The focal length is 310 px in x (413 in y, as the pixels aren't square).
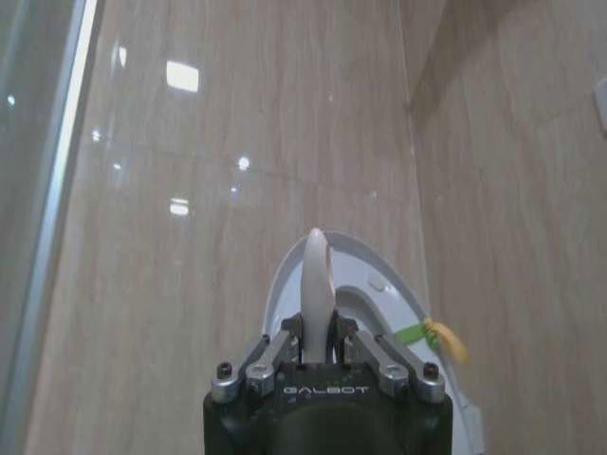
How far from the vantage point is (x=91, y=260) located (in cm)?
71.7

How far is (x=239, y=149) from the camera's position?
0.963 m

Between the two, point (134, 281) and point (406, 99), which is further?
point (406, 99)

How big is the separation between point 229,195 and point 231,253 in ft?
0.443

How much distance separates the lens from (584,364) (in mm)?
652

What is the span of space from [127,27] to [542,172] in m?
1.212

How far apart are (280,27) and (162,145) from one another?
0.573 m

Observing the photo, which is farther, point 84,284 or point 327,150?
point 327,150

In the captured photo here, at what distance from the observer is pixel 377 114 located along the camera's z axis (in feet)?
4.000

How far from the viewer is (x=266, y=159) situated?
38.91 inches

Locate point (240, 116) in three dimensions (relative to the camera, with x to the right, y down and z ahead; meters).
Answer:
(-0.208, -0.275, 0.992)

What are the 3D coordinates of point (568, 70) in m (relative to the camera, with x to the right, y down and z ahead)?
(0.651, -0.293, 0.745)

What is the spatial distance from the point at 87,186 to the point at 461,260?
3.547 feet

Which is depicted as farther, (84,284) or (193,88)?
(193,88)

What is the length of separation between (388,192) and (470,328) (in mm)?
440

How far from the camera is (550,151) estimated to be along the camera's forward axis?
0.764m

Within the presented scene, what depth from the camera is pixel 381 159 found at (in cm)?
116.6

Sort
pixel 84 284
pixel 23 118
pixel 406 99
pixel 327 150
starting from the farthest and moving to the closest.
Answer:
pixel 406 99 → pixel 327 150 → pixel 84 284 → pixel 23 118

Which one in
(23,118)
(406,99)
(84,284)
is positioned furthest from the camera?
(406,99)

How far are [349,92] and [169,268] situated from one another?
814 millimetres

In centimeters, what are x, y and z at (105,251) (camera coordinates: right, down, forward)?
(-47.8, 4.1, 73.3)

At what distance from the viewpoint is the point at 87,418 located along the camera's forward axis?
24.92 inches

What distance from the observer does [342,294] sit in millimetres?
644
